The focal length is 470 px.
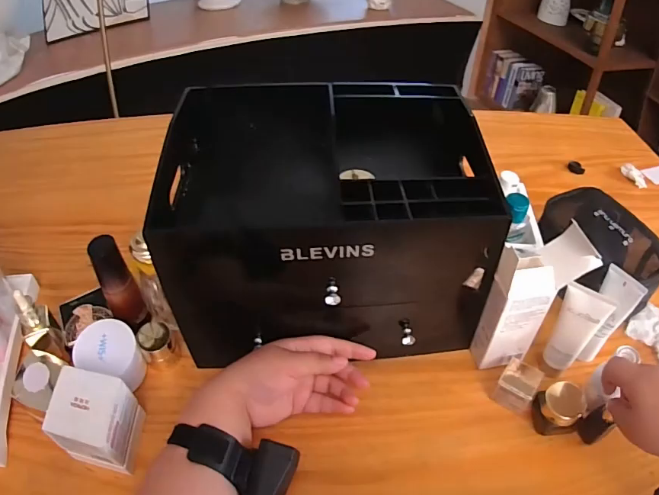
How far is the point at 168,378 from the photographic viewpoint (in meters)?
0.459

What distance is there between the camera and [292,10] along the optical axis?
2079mm

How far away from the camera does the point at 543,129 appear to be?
32.87 inches

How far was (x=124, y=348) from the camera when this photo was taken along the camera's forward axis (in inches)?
17.11

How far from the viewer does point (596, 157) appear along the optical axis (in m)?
0.760

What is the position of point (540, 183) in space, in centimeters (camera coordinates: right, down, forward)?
(32.6, -9.9, 67.1)

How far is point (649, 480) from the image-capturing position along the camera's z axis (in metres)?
0.349

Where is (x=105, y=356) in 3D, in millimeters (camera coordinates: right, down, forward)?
(-231, 110, 426)

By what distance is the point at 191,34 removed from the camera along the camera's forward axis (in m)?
2.128

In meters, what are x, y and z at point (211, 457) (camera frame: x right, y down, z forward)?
(-0.101, 0.163, 0.338)

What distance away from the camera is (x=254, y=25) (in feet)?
6.570

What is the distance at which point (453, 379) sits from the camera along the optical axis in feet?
1.521
